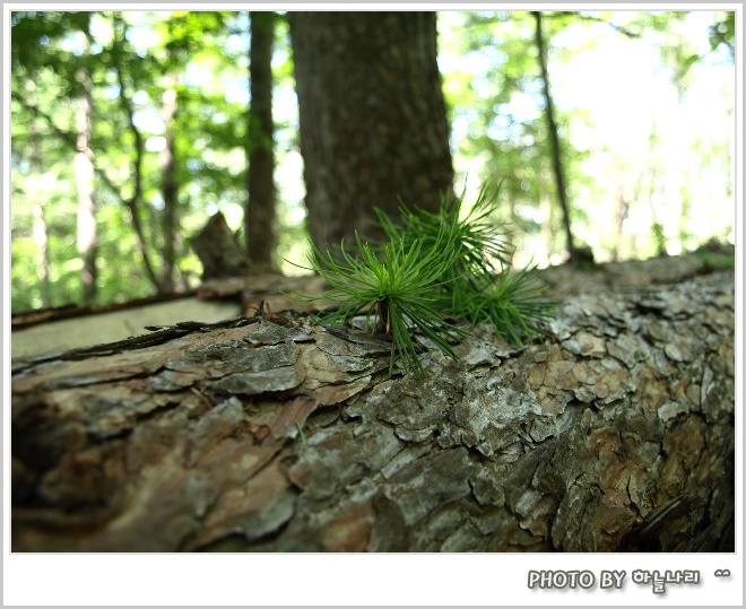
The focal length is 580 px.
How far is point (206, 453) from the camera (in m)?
0.870
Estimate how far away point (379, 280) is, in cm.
105.8
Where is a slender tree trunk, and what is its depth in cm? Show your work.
Position in the image: (138, 151)
Edges: (115, 14), (158, 292)
Size in pixels = √((158 - 115)² + (292 - 14)²) = 281 px
Physical size ≈ 130.0 cm
Distance from the camera = focal length · physical size / size in pixels = 580 · 130.0 / 281 = 268.3 cm
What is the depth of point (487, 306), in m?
1.280
